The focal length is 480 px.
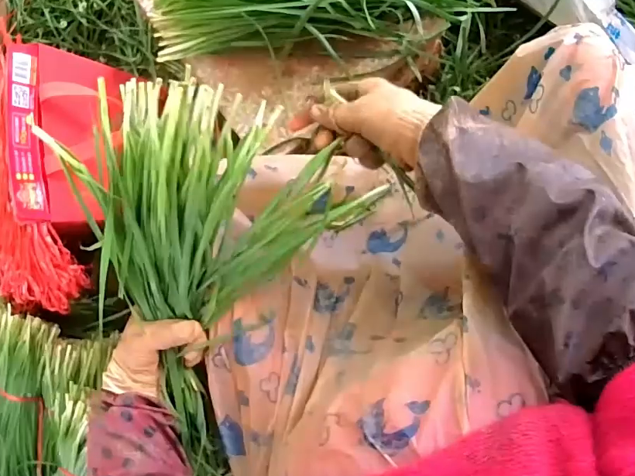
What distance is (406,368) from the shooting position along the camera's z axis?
1.081 feet

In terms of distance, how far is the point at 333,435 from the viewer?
0.31 metres

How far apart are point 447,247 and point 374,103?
18.7 cm

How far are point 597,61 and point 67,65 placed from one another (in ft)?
2.39

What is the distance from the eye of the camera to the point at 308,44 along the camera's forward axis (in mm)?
599

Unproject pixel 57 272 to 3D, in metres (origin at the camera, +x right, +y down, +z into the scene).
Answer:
(-0.351, 0.049, 0.577)

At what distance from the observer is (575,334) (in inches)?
10.01

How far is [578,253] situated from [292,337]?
272 millimetres

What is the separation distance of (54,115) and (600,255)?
0.67 metres

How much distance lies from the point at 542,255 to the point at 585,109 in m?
0.19

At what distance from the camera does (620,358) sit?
22.7 centimetres

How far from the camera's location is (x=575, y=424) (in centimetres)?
21.9

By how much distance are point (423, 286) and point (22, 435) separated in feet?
1.89

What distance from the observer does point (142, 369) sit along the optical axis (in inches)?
16.58

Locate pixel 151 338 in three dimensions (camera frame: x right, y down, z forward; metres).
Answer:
(-0.151, 0.094, 0.413)

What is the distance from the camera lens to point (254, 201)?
0.50 m

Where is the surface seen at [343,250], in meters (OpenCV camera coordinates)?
(0.031, 0.015, 0.571)

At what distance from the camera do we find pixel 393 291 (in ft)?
1.56
